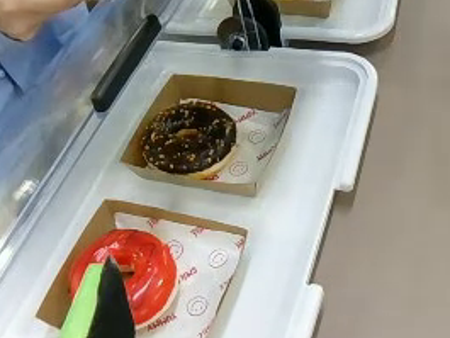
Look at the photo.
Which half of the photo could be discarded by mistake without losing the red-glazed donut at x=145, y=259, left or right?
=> right
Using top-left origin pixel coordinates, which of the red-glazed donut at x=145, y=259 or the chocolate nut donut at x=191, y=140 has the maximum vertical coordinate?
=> the red-glazed donut
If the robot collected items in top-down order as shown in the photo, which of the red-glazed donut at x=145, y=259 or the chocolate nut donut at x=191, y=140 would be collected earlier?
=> the chocolate nut donut
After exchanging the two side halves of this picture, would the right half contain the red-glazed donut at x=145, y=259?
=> yes
